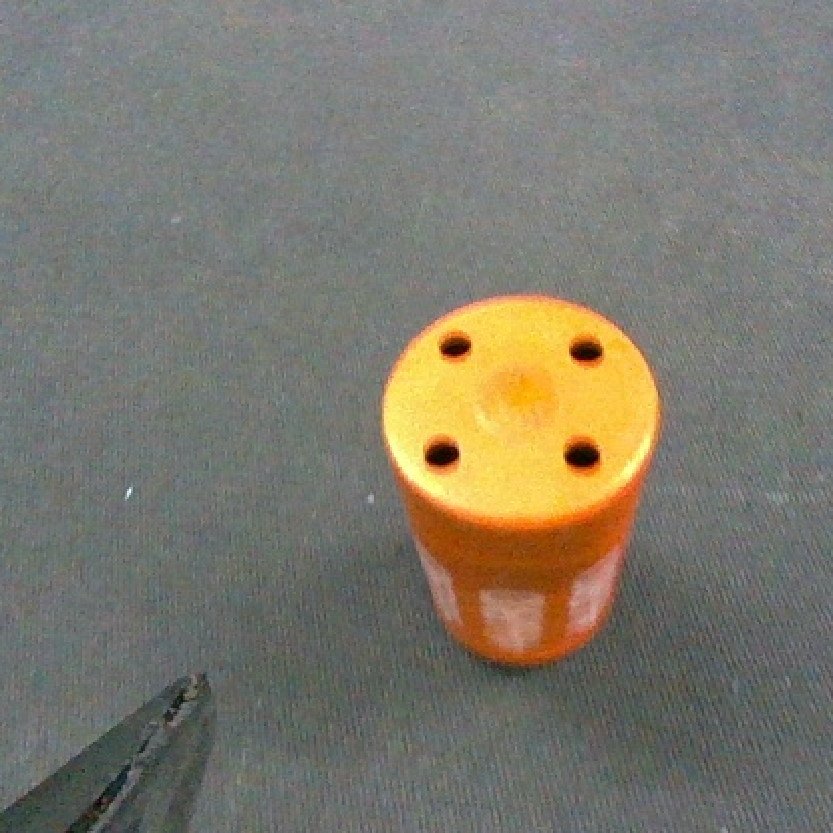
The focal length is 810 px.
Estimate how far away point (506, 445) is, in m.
0.122
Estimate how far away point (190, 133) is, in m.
0.284
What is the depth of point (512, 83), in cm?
28.8
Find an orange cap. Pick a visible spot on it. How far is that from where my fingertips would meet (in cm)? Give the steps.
Where the fingertips would meet: at (545, 669), depth ~ 10.1 cm
Orange cap: at (522, 471), depth ~ 12.0 cm
Ahead = object depth - fingertip depth = 12.0 - 10.1 = 1.9 cm
Right of the fingertips ~ -0.2 cm
Down from the fingertips ~ -2.5 cm
Distance = sqrt(ahead**2 + right**2 + down**2) = sqrt(1.9**2 + (-0.2)**2 + (-2.5)**2) = 3.1 cm
